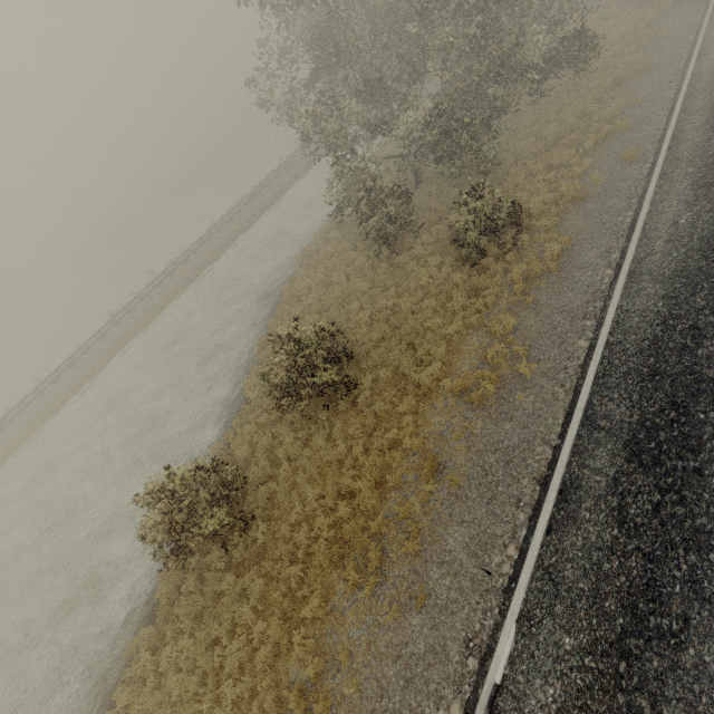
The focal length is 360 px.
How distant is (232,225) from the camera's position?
30.6 metres

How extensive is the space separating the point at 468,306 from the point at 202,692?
525 inches

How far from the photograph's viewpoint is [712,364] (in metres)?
7.98

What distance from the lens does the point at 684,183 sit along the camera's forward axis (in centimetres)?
1179

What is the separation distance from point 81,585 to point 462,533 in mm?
14173

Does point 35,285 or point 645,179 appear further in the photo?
point 35,285

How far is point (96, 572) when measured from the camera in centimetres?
1323

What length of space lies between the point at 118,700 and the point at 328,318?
1384cm

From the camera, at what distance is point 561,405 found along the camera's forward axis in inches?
359

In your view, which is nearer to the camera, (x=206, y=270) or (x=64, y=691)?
(x=64, y=691)

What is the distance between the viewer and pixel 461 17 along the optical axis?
13516 mm

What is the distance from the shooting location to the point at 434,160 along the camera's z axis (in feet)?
55.8

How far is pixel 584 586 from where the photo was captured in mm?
6621

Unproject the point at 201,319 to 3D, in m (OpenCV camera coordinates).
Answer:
(-10.21, -2.45, 23.42)

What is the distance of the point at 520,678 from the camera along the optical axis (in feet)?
20.5

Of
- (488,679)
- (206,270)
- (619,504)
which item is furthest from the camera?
(206,270)

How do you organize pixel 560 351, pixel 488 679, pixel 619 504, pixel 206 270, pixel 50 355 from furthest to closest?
pixel 50 355
pixel 206 270
pixel 560 351
pixel 619 504
pixel 488 679

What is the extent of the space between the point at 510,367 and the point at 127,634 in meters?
14.1

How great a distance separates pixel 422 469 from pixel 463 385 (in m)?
2.77

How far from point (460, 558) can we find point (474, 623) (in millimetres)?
1173

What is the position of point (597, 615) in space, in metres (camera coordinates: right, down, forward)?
(4.24, 4.56, 6.30)
